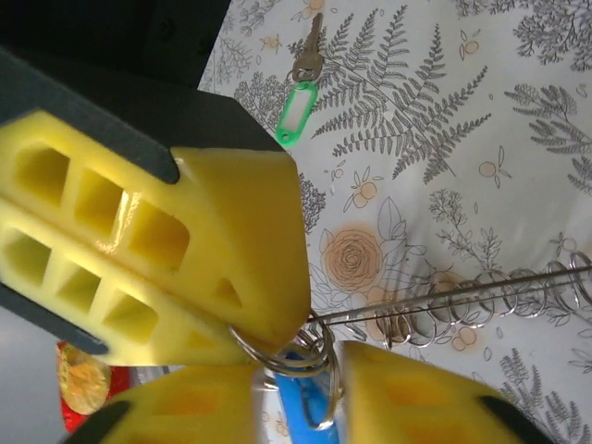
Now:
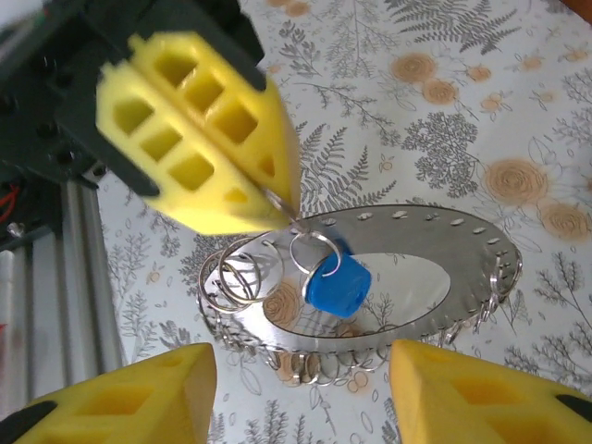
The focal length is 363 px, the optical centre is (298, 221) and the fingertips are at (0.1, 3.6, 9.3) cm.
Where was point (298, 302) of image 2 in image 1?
[380, 252]
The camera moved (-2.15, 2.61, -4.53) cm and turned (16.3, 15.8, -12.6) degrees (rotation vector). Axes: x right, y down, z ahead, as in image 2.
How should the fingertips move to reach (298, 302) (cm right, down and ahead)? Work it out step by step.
Same point in image 1: (380, 252)
Lens distortion: small
Corrected for the turn = (380, 252) rotated by (-16.3, -15.8, 12.6) degrees = (260, 367)
Parallax in y = 367 - 302 = 65 px
Pixels from centre = 367 - 221 = 146 px
Depth = (focal length * move down - pixels from centre * move ahead) / parallax = (363 * 2.61 - 146 * (-4.53)) / 65 = (947.43 - (-661.38)) / 65 = 1608.81 / 65 = 24.8 cm
Right of the camera = (x - centre x) * depth / focal length = (298 - 298) * 24.8 / 363 = 0.0 cm
Down from the camera = (y - centre y) * depth / focal length = (302 - 221) * 24.8 / 363 = 5.5 cm
From the fingertips = (right, down, depth) - fingertips = (0.0, 5.5, 24.8) - (0.1, 3.6, 9.3) = (-0.1, 1.9, 15.5) cm
If I closed now, would that point be between the fingertips? no
